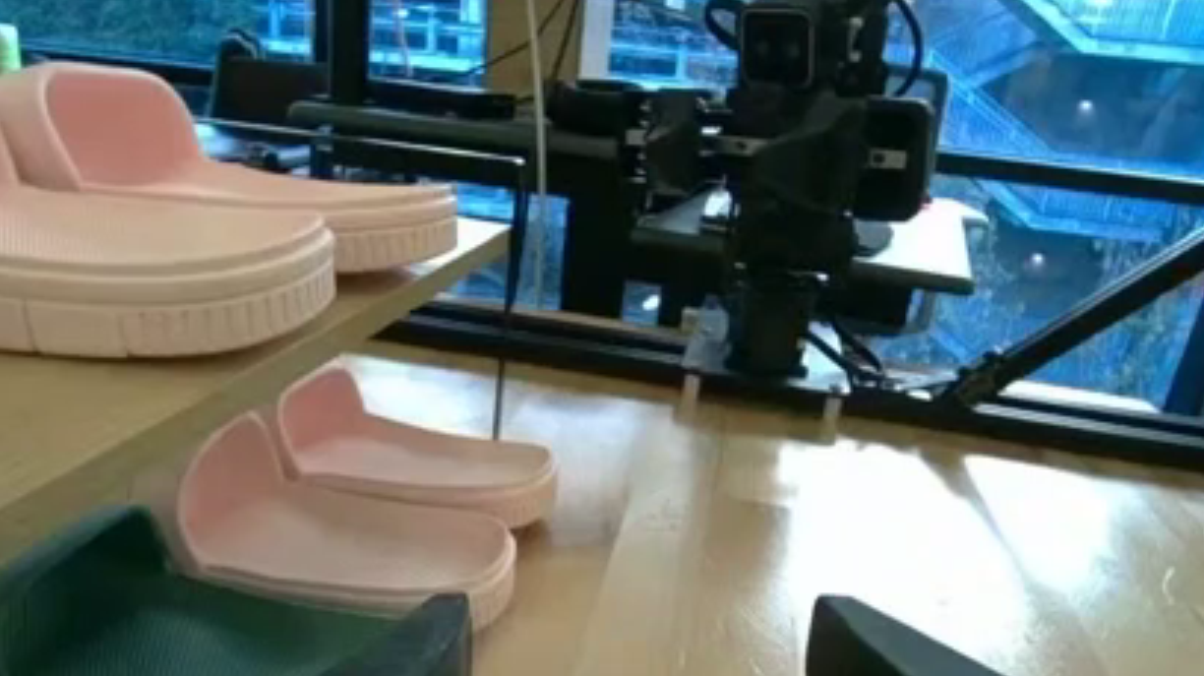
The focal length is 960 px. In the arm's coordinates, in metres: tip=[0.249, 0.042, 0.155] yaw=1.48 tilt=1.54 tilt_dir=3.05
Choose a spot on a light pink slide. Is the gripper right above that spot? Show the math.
Light pink slide: at (90, 267)
Spot straight below the gripper: below the image
Error right in the image ~ -0.131 m
Error up in the image ~ 0.146 m
Image right, in the arm's axes = (cos(yaw), sin(yaw)) = (cos(1.48), sin(1.48)) = (0.091, 0.996)
Image up, in the arm's axes = (-sin(yaw), cos(yaw)) = (-0.996, 0.091)
Move = error right * image right + error up * image up = -0.131 * (0.091, 0.996) + 0.146 * (-0.996, 0.091) = (-0.157, -0.117) m
Target = tip + move = (0.249, 0.042) + (-0.157, -0.117) = (0.092, -0.075) m
Distance to move = sqrt((-0.157)**2 + (-0.117)**2) = 0.196 m
Lined up (within 0.02 m)? 0.196 >= 0.02, so no
